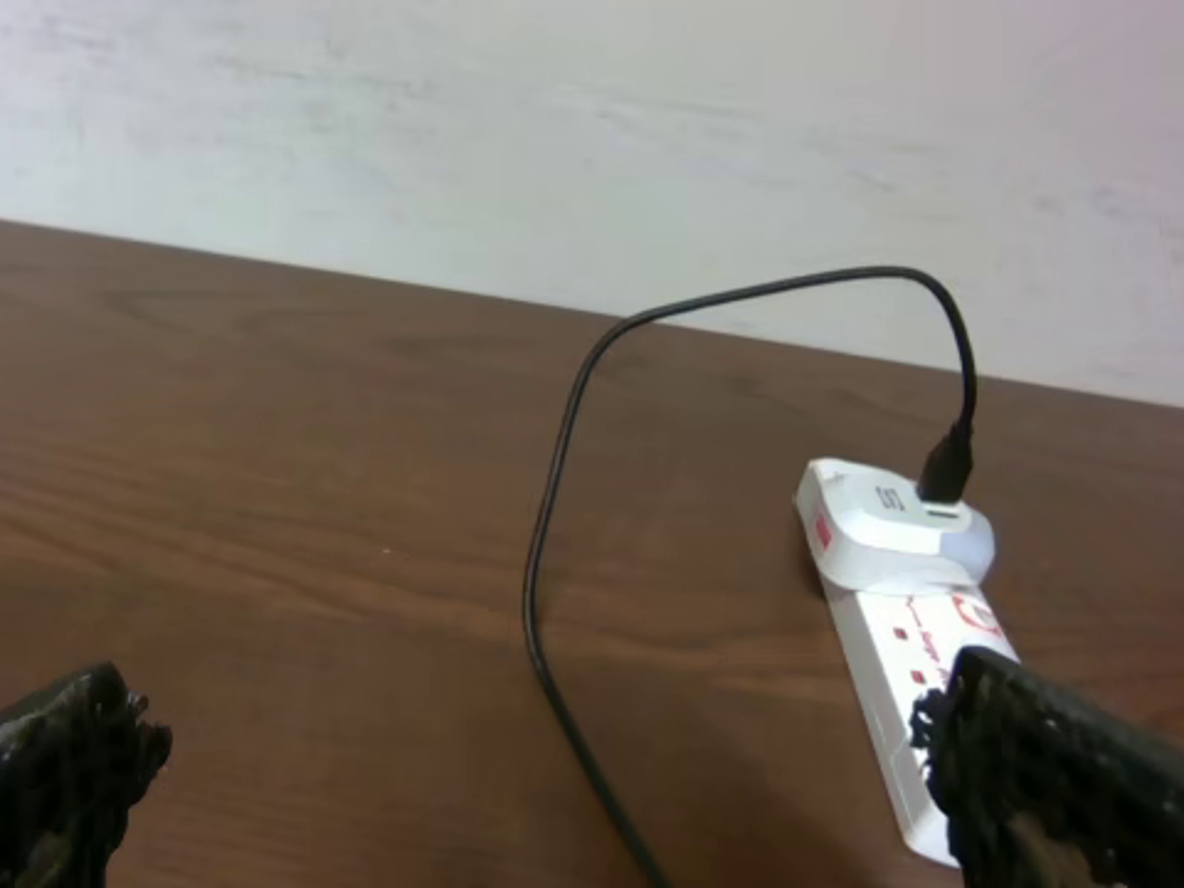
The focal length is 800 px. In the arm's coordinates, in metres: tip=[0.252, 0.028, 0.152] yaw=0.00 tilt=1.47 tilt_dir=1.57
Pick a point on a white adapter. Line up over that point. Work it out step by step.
White adapter: pixel (904, 551)
Going straight down, the gripper lands: below the image
Offset right in the image ≈ 0.168 m
Offset up in the image ≈ 0.198 m
Image right, in the arm's axes = (cos(yaw), sin(yaw)) = (cos(0.00), sin(0.00)) = (1.000, 0.000)
Image up, in the arm's axes = (-sin(yaw), cos(yaw)) = (0.000, 1.000)
Move = offset right × image right + offset up × image up = 0.168 × (1.000, 0.000) + 0.198 × (0.000, 1.000) = (0.168, 0.198) m
New position = tip + move = (0.252, 0.028) + (0.168, 0.198) = (0.420, 0.226) m
Distance to move = √(0.168² + 0.198²) = 0.260 m
Already lined up (within 0.02 m)? 0.260 ≥ 0.02, so no
